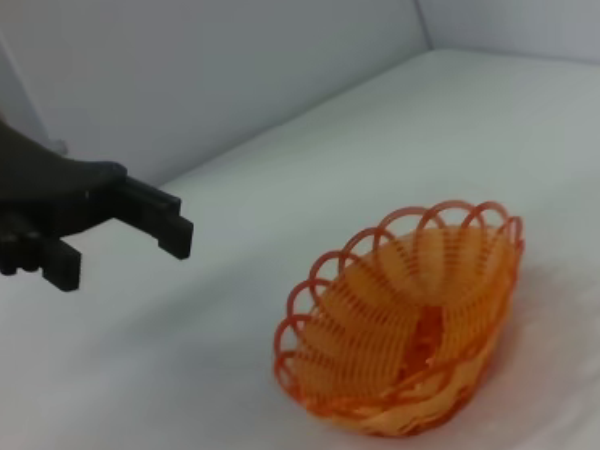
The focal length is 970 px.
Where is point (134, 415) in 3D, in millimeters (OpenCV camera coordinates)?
(-96, 110, 572)

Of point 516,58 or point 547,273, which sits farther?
point 516,58

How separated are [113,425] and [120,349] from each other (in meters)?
0.095

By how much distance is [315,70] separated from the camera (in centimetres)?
101.6

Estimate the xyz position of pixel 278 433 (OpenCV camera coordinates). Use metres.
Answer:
(-0.011, 0.106, 0.499)

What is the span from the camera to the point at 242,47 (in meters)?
0.979

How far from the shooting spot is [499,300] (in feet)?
1.576

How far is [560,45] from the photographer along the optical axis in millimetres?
848

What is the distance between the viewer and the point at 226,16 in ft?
3.168

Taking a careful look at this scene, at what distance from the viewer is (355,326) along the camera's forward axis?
0.542m

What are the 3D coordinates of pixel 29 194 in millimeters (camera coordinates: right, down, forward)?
(-133, -15, 484)

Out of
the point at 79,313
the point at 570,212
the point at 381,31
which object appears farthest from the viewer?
the point at 381,31

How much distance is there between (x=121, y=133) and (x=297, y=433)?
52.6 centimetres

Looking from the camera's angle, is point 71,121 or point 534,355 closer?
point 534,355

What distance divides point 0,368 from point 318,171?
30.3cm

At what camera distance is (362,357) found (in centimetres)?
52.4

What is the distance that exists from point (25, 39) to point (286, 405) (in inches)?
20.52

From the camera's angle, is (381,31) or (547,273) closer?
(547,273)

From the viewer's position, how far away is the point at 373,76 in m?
1.045

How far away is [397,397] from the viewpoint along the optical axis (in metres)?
0.431

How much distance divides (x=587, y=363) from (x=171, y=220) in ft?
0.743

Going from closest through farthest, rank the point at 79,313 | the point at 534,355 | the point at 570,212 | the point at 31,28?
the point at 534,355 → the point at 570,212 → the point at 79,313 → the point at 31,28

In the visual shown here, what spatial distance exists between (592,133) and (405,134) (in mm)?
190
